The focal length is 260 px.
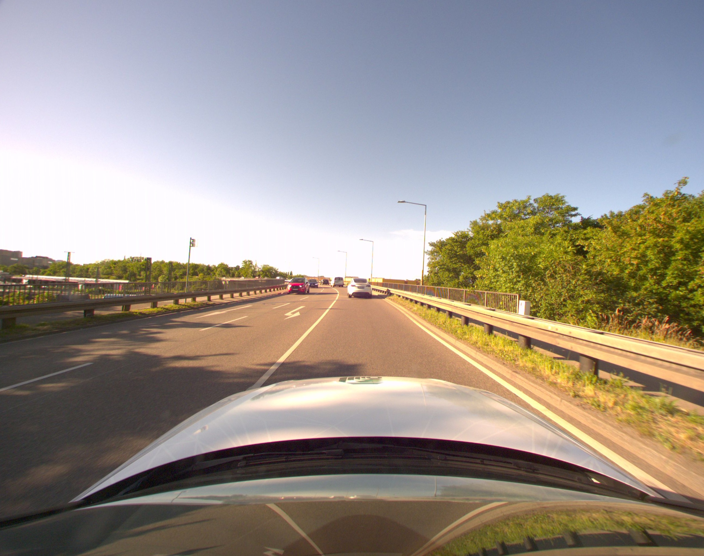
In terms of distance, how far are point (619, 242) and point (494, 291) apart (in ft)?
17.1

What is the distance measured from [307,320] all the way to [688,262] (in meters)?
13.4

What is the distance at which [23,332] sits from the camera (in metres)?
6.91

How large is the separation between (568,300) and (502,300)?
8.53 ft

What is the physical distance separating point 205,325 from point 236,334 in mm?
1970

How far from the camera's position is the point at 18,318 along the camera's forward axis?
7.14 m

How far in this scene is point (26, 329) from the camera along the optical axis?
23.4ft

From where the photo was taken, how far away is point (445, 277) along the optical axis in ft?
76.6

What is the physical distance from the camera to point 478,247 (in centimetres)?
1966

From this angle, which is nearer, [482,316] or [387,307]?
[482,316]

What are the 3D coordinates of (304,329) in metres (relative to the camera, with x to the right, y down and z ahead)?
(-1.61, 1.59, 8.03)

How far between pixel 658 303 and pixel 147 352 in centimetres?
1542

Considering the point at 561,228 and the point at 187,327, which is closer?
the point at 187,327

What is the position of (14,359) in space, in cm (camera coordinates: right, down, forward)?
(-646, 155, 498)

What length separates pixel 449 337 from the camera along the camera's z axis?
6.54 meters

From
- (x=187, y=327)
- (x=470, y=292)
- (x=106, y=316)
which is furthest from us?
(x=470, y=292)

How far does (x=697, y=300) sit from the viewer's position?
8314 millimetres

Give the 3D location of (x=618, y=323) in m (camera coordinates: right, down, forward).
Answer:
(8.19, 1.45, 8.25)

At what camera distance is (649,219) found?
9218mm

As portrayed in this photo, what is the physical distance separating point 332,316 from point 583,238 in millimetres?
17347

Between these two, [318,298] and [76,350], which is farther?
[318,298]

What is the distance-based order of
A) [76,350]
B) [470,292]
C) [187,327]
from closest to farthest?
1. [76,350]
2. [187,327]
3. [470,292]

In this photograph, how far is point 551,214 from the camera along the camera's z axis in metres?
22.6
